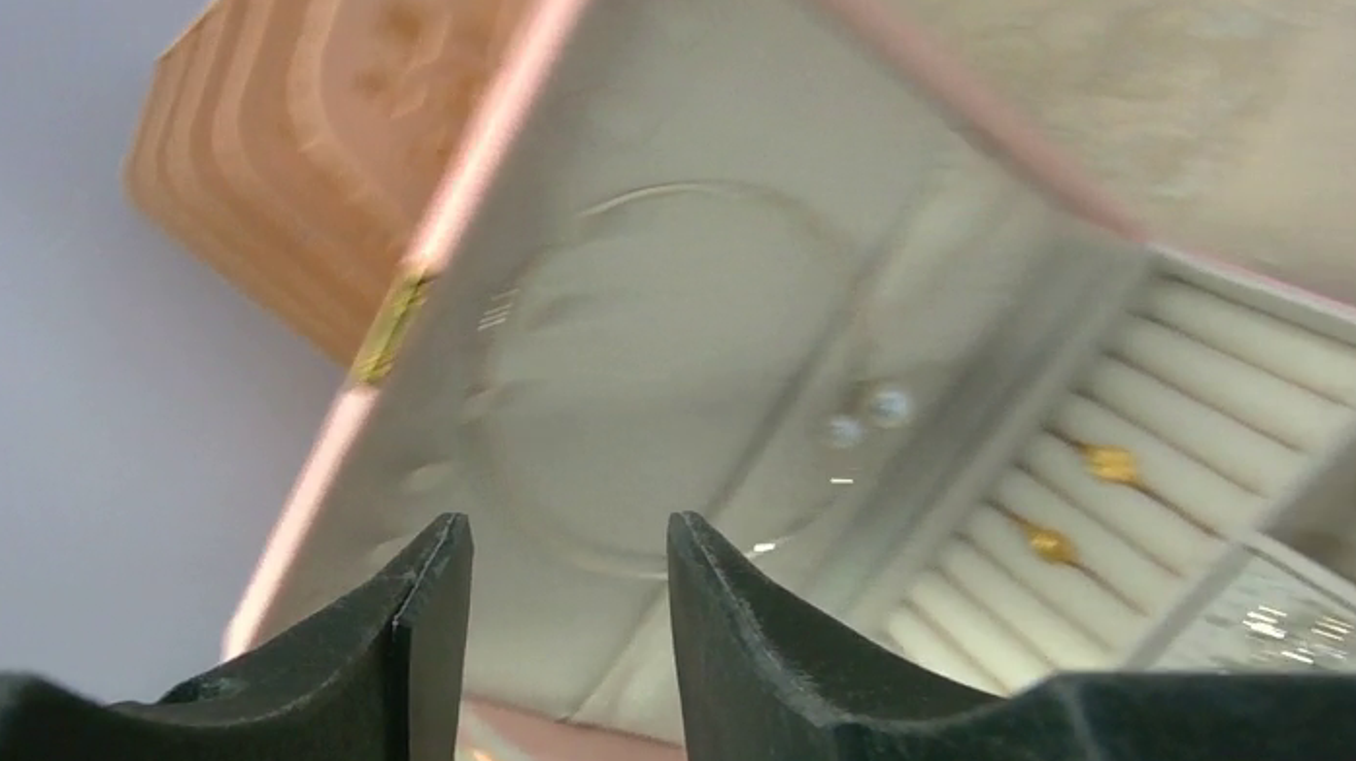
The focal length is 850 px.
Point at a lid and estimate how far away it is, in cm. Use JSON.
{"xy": [758, 282], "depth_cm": 22.9}
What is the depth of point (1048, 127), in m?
0.347
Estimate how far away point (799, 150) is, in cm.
21.4
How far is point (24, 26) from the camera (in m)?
0.436
